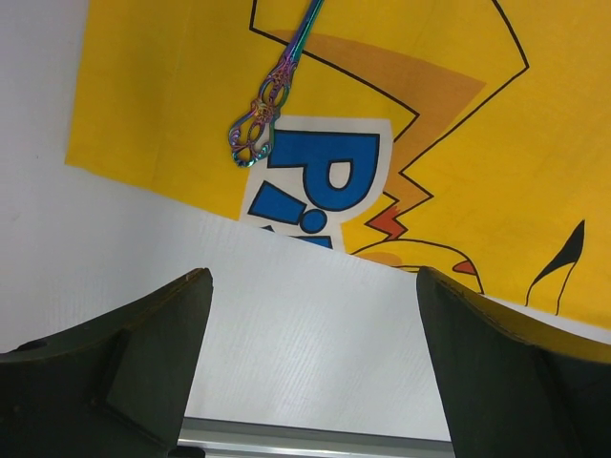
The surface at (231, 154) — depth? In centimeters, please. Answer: Maybe 21.4 centimeters.
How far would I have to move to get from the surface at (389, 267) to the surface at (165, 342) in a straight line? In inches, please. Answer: roughly 7.4 inches
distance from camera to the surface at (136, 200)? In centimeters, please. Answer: Somewhere near 22.0 centimeters.
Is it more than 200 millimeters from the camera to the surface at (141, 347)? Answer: nope
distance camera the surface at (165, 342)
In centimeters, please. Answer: 10.5 centimeters.
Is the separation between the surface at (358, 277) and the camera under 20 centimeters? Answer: nope
